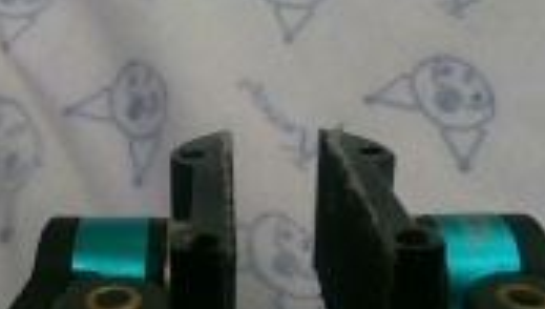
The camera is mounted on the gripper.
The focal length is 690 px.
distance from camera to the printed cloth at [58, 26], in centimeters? Depth: 17.3 centimeters.
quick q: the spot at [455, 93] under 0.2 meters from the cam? yes
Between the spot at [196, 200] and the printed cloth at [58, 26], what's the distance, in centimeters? I'd say 10.5 centimeters.
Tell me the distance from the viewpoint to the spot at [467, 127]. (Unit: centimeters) Roughly 16.5 centimeters.
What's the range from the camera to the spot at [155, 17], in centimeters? 17.7 centimeters, roughly.
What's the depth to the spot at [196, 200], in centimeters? Roughly 8.7 centimeters from the viewpoint.
